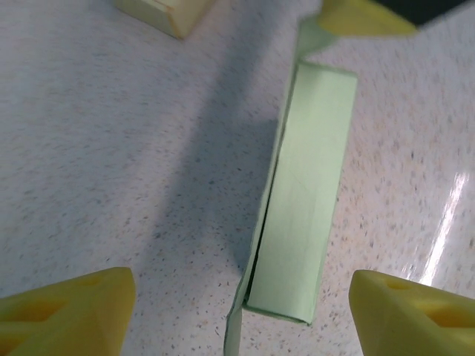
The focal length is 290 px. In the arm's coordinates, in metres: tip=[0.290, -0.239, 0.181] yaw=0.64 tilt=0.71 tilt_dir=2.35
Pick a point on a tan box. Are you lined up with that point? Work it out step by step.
Tan box: pixel (175, 18)
Spot straight below the gripper: (256, 269)
Offset right in the image ≈ -0.084 m
Offset up in the image ≈ 0.232 m
Image right, in the arm's axes = (cos(yaw), sin(yaw)) = (cos(0.64), sin(0.64)) = (0.802, 0.597)
Image up, in the arm's axes = (-sin(yaw), cos(yaw)) = (-0.597, 0.802)
Move = offset right × image right + offset up × image up = -0.084 × (0.802, 0.597) + 0.232 × (-0.597, 0.802) = (-0.206, 0.136) m
Goal = tip + move = (0.290, -0.239) + (-0.206, 0.136) = (0.084, -0.103) m
Distance to move = √((-0.206)² + 0.136²) = 0.247 m
Lined up (within 0.02 m)? 0.247 ≥ 0.02, so no
